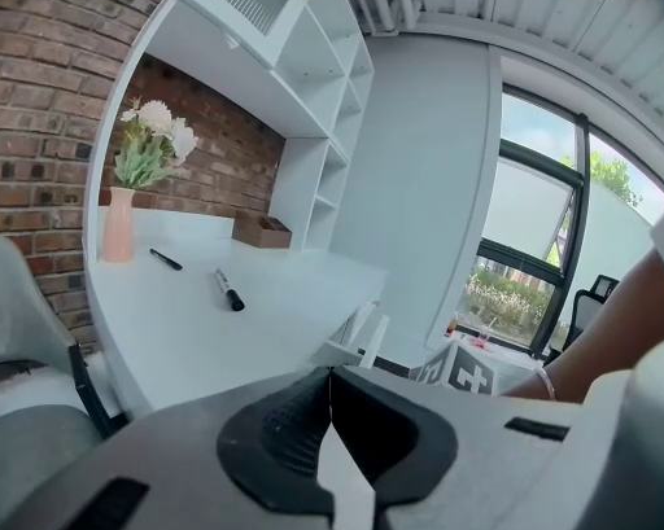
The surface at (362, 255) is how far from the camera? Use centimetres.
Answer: approximately 131.4cm
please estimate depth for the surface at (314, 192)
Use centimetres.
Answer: approximately 80.8cm
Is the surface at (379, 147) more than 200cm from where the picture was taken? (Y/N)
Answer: N
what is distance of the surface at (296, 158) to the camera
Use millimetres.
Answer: approximately 825mm
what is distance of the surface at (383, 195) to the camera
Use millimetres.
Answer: approximately 1235mm
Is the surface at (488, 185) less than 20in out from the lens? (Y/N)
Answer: N
